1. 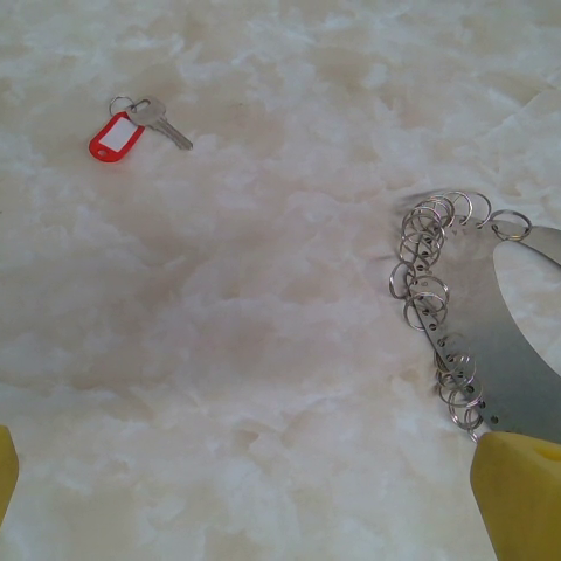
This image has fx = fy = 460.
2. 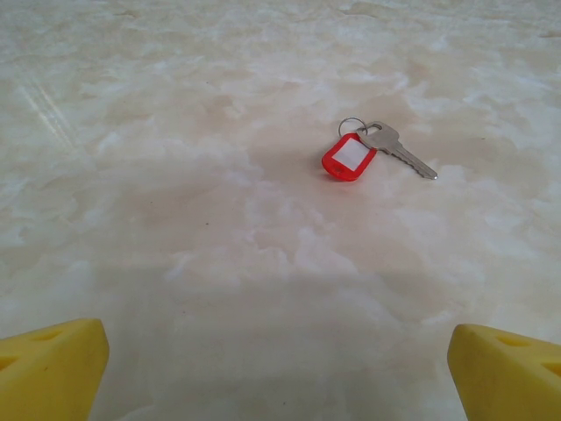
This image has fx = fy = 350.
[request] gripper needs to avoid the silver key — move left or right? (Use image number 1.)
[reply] right
